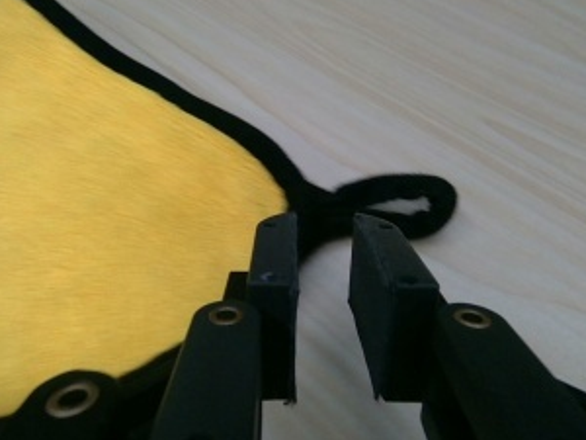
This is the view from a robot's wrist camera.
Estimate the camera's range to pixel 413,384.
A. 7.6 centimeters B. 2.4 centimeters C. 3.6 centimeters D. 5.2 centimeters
A.
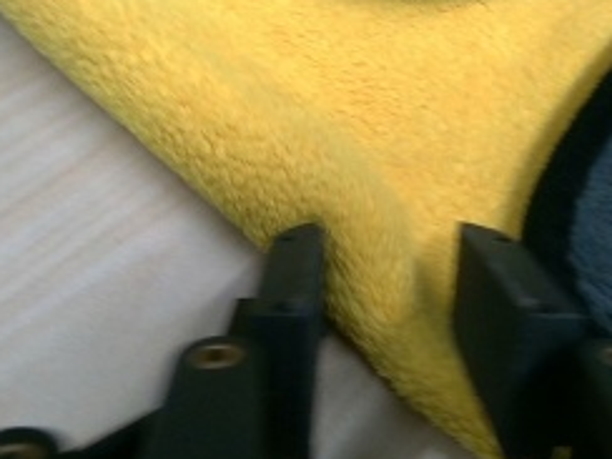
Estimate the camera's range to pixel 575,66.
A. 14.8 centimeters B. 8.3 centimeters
A.
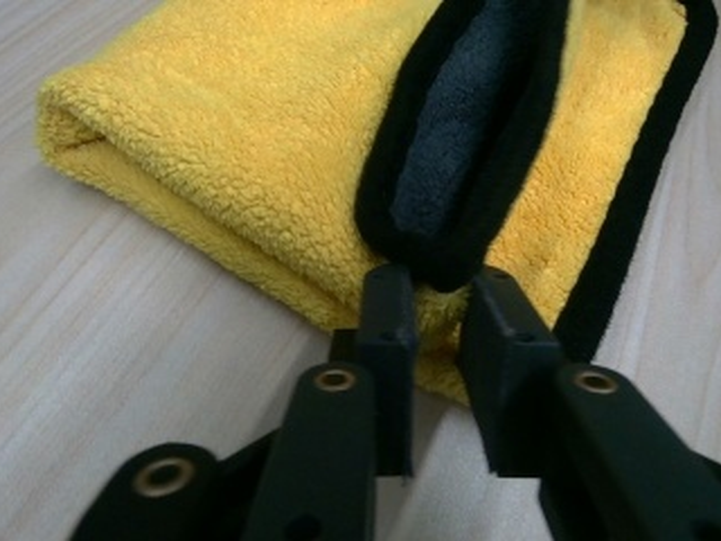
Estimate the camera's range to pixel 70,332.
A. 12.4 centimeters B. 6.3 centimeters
A.
